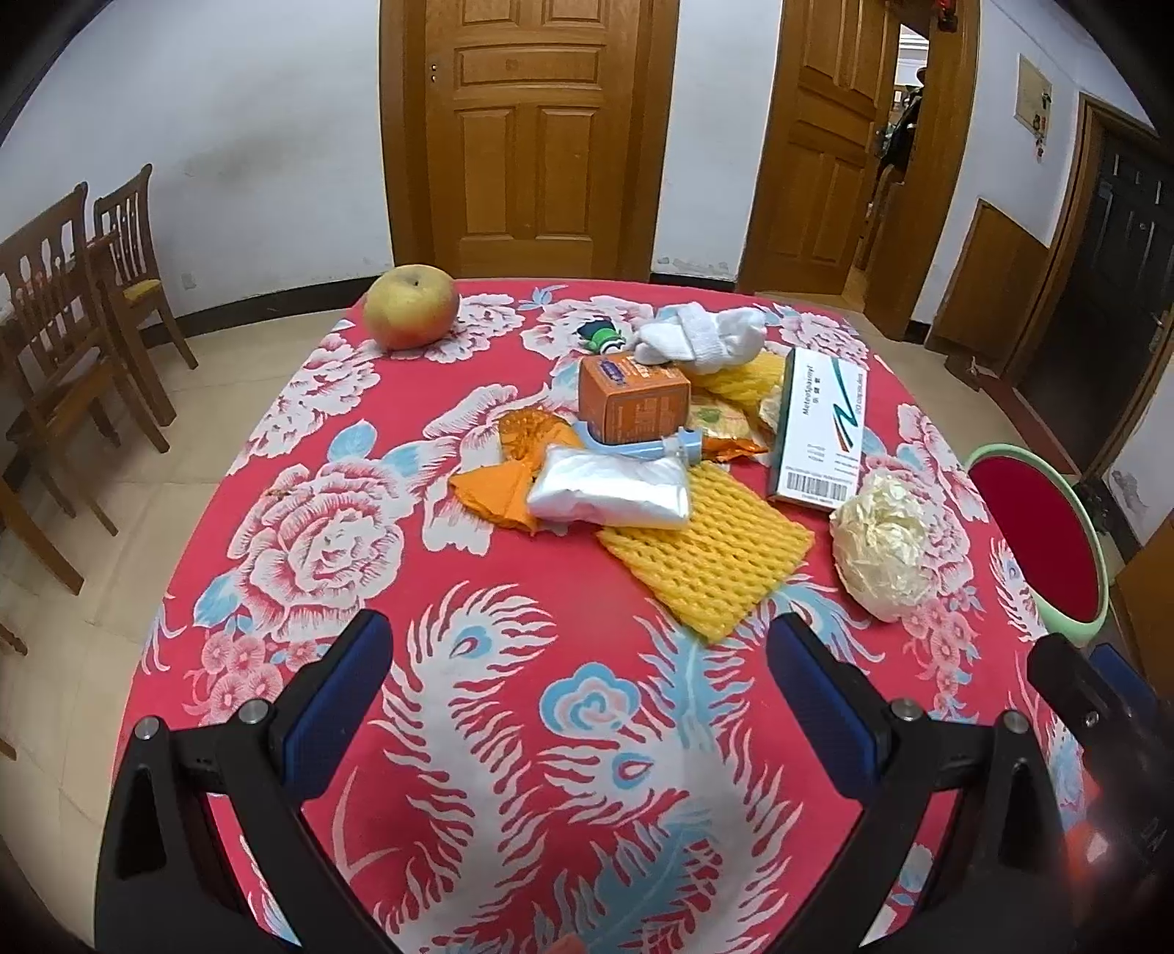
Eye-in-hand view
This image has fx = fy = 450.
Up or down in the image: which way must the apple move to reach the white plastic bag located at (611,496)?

down

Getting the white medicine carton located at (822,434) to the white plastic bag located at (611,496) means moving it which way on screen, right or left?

left

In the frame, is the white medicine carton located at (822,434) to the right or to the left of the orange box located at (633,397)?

right

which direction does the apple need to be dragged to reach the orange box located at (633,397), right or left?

right

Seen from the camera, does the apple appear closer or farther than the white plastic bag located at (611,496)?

farther

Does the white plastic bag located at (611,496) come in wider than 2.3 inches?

no

